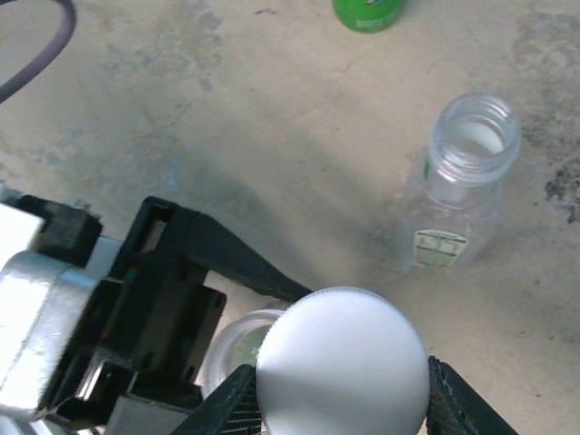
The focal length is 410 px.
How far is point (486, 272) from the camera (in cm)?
32.1
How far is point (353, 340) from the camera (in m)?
0.09
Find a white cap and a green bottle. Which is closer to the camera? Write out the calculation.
White cap: at (344, 378), depth ~ 8.8 cm
Green bottle: at (361, 12), depth ~ 37.5 cm
Compare the depths: 8.8 < 37.5
Closer to the camera: white cap
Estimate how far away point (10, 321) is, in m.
0.11
